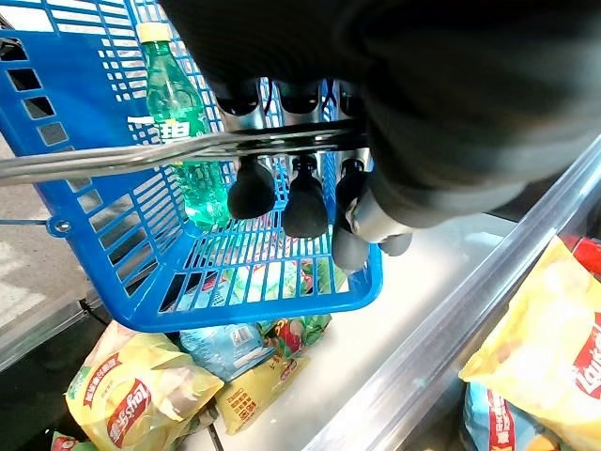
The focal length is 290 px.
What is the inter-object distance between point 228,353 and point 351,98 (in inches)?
18.20

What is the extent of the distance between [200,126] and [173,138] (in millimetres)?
29

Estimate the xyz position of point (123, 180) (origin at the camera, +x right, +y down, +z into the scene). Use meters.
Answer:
(-0.158, -0.053, 0.254)

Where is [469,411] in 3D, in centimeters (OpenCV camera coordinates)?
(18.3, 19.0, 33.1)

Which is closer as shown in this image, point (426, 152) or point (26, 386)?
point (426, 152)

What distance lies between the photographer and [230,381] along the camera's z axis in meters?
0.494

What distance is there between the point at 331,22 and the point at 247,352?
49.9 cm

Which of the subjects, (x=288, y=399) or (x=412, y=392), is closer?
(x=412, y=392)

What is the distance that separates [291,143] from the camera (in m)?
0.114

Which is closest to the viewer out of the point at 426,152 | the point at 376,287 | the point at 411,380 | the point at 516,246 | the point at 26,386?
the point at 426,152

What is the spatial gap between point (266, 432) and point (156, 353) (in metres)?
0.252

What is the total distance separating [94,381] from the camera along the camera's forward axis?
43.6 centimetres

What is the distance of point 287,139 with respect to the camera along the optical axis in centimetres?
11.3

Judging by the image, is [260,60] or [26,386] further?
[26,386]

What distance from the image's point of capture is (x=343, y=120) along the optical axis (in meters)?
0.115

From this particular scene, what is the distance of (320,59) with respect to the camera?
0.216 ft

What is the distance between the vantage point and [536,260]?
32.3 centimetres

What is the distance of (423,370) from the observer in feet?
0.845

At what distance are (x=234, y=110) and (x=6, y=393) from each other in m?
0.582

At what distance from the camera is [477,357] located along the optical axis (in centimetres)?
28.6

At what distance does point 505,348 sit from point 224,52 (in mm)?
334

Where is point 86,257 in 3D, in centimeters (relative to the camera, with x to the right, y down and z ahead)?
(-16.2, 1.1, 21.6)

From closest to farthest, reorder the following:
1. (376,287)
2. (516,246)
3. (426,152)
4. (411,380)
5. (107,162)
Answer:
(426,152)
(107,162)
(376,287)
(411,380)
(516,246)
